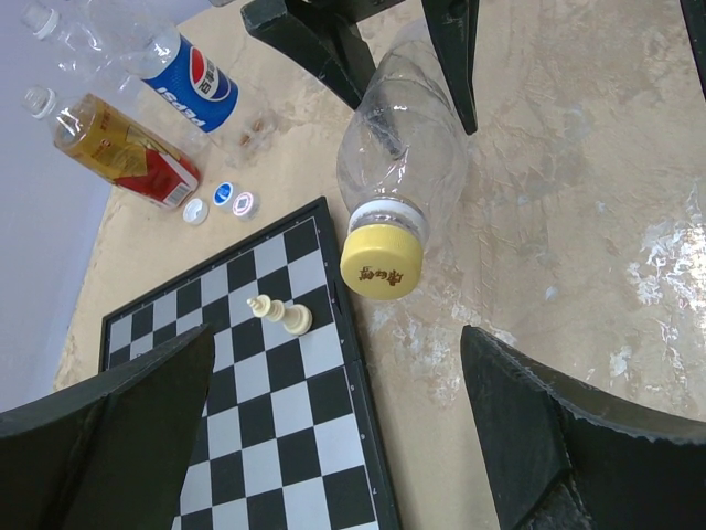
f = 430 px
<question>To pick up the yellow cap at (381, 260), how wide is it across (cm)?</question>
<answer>2.8 centimetres.</answer>
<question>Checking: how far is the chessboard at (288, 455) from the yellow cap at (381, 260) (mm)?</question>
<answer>235 millimetres.</answer>
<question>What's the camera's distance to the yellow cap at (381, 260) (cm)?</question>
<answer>15.0 centimetres.</answer>
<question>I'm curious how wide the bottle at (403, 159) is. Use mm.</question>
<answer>56 millimetres.</answer>
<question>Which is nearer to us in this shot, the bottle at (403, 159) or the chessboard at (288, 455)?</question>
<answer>The bottle.</answer>
